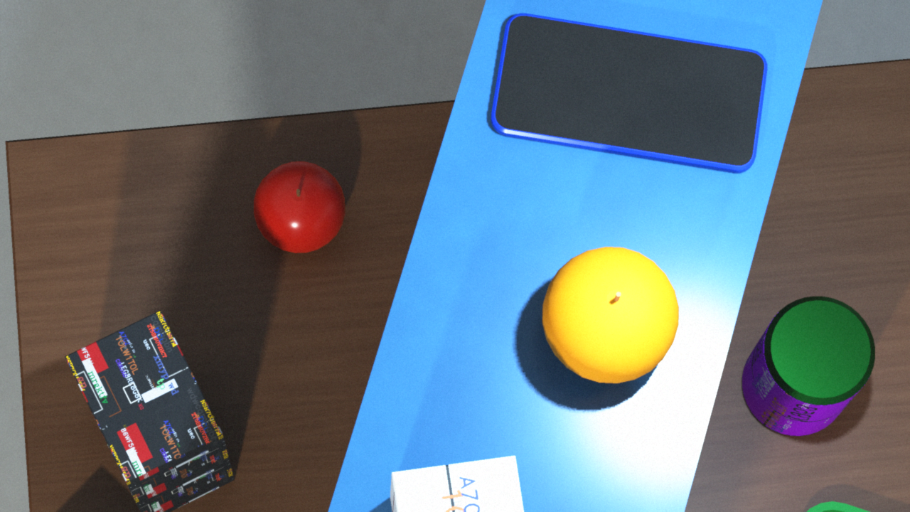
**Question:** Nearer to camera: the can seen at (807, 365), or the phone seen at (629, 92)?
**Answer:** the phone

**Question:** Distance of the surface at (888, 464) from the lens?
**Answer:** 1.80 m

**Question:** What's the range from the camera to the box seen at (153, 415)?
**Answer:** 1.63 m

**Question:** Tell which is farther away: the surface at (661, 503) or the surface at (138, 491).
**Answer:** the surface at (138, 491)

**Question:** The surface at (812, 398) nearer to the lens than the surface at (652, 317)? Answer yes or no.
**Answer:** no

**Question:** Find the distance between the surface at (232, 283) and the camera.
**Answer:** 1.81 m

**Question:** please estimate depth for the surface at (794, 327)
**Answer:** 1.70 m

